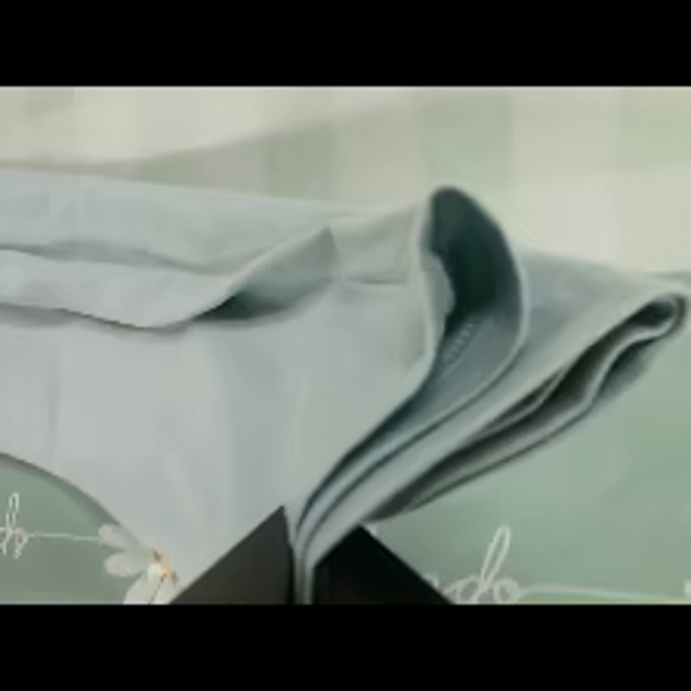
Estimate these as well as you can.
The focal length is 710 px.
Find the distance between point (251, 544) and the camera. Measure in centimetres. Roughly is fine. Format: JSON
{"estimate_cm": 16}

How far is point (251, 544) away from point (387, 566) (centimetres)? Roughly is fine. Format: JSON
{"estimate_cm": 3}

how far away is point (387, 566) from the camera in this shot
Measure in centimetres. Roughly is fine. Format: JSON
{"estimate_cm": 15}

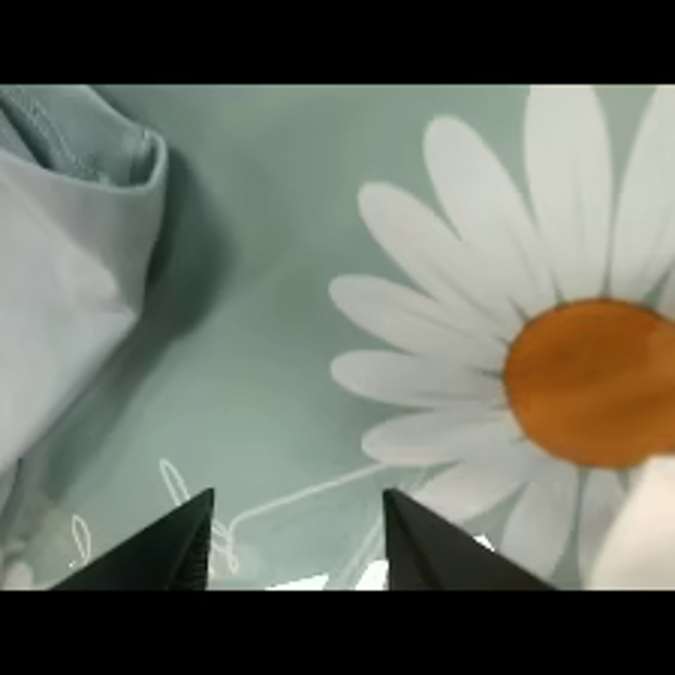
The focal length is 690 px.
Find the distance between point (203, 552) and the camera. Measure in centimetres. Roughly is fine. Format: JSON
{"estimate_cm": 18}

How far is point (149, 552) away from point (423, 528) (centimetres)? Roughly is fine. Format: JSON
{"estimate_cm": 6}

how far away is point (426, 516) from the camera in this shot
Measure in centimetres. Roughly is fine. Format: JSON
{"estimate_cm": 17}

